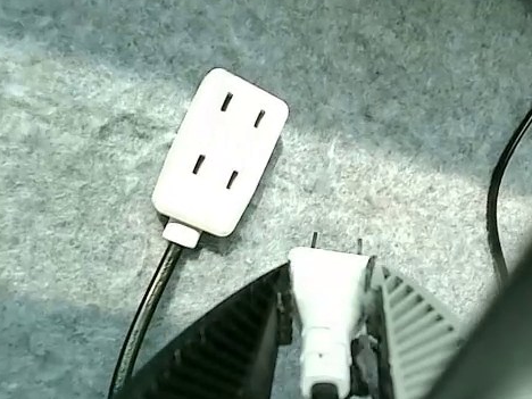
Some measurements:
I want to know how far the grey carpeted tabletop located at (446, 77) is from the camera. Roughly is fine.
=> 23 centimeters
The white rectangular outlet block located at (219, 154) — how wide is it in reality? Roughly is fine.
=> 3 centimeters
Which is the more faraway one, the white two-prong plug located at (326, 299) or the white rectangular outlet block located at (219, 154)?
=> The white rectangular outlet block
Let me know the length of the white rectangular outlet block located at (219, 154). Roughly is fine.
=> 6 centimeters
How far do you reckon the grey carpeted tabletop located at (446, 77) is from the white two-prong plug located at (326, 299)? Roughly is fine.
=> 14 centimeters
